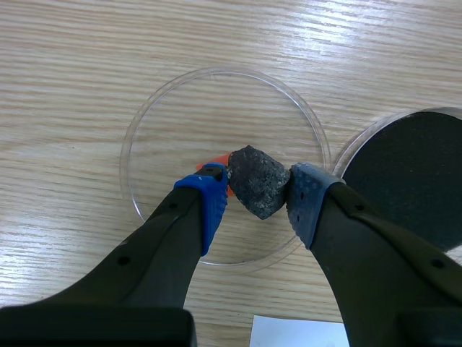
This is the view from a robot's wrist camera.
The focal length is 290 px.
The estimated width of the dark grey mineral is 3.3 cm.
